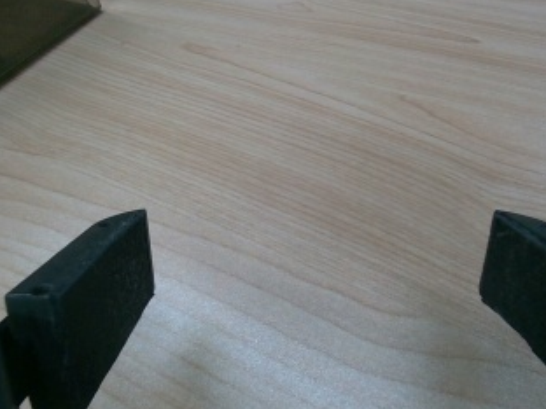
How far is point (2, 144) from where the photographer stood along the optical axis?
0.557 ft

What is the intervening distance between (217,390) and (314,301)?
37 mm

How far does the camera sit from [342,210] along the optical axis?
136 mm

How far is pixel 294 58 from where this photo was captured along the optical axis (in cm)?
19.2

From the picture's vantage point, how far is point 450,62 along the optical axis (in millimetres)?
181

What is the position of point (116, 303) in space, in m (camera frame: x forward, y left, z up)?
(0.079, 0.032, -0.020)

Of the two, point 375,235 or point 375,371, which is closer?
point 375,371

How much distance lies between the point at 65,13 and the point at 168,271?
0.174 metres

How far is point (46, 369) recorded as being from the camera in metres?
0.063

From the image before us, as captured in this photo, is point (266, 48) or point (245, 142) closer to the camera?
point (245, 142)

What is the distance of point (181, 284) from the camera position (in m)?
0.124

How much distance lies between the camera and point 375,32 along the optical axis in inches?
7.89

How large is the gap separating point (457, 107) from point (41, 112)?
0.190 metres

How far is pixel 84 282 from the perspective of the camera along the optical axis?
0.222 feet

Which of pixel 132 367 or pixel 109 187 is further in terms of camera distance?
pixel 109 187

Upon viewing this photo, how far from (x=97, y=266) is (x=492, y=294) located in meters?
0.092

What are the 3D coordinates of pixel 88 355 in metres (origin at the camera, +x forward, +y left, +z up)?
(0.069, 0.033, -0.027)

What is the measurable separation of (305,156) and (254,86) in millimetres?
51

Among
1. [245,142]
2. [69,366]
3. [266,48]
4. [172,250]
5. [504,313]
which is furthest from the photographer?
[266,48]

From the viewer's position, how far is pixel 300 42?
0.654ft

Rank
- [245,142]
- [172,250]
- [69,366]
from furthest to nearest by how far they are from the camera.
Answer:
[245,142], [172,250], [69,366]

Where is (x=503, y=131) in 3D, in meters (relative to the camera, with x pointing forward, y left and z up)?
(0.153, -0.095, 0.030)

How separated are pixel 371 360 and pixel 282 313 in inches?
1.14
